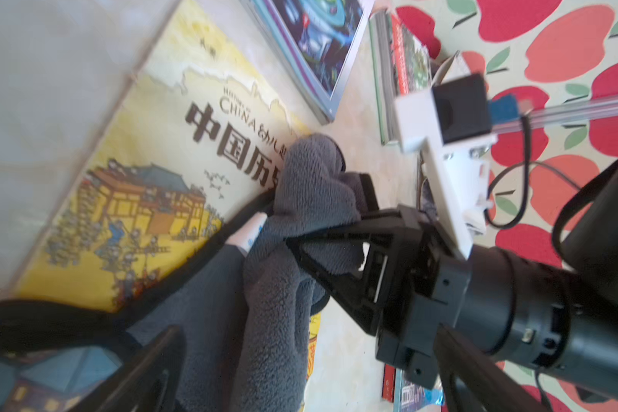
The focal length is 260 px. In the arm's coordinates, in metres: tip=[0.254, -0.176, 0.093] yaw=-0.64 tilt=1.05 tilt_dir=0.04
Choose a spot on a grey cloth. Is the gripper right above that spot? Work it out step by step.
Grey cloth: pixel (251, 388)
Spot straight below the gripper: (195, 296)
Error right in the image ≈ 0.008 m
Error up in the image ≈ -0.035 m
Image right, in the arm's axes = (cos(yaw), sin(yaw)) = (cos(-0.64), sin(-0.64)) = (0.802, -0.597)
Image up, in the arm's axes = (-sin(yaw), cos(yaw)) = (0.597, 0.802)
Move = error right × image right + error up × image up = 0.008 × (0.802, -0.597) + (-0.035) × (0.597, 0.802) = (-0.014, -0.033) m
Target = tip + move = (0.254, -0.176) + (-0.014, -0.033) = (0.240, -0.209) m
Length of the move = √((-0.014)² + (-0.033)²) = 0.036 m
Lined up (within 0.02 m)? 0.036 ≥ 0.02, so no
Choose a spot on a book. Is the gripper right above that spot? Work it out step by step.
Book: pixel (308, 3)
Spot straight below the gripper: (195, 296)
Error right in the image ≈ 0.099 m
Error up in the image ≈ 0.230 m
Image right, in the arm's axes = (cos(yaw), sin(yaw)) = (cos(-0.64), sin(-0.64)) = (0.802, -0.597)
Image up, in the arm's axes = (-sin(yaw), cos(yaw)) = (0.597, 0.802)
Move = error right × image right + error up × image up = 0.099 × (0.802, -0.597) + 0.230 × (0.597, 0.802) = (0.217, 0.125) m
Target = tip + move = (0.254, -0.176) + (0.217, 0.125) = (0.471, -0.051) m
Length of the move = √(0.217² + 0.125²) = 0.250 m
Lined up (within 0.02 m)? 0.250 ≥ 0.02, so no
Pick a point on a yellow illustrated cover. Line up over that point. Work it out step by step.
Yellow illustrated cover: pixel (200, 133)
Spot straight below the gripper: (195, 296)
Error right in the image ≈ 0.002 m
Error up in the image ≈ 0.088 m
Image right, in the arm's axes = (cos(yaw), sin(yaw)) = (cos(-0.64), sin(-0.64)) = (0.802, -0.597)
Image up, in the arm's axes = (-sin(yaw), cos(yaw)) = (0.597, 0.802)
Move = error right × image right + error up × image up = 0.002 × (0.802, -0.597) + 0.088 × (0.597, 0.802) = (0.054, 0.069) m
Target = tip + move = (0.254, -0.176) + (0.054, 0.069) = (0.308, -0.107) m
Length of the move = √(0.054² + 0.069²) = 0.088 m
Already lined up (within 0.02 m)? 0.088 ≥ 0.02, so no
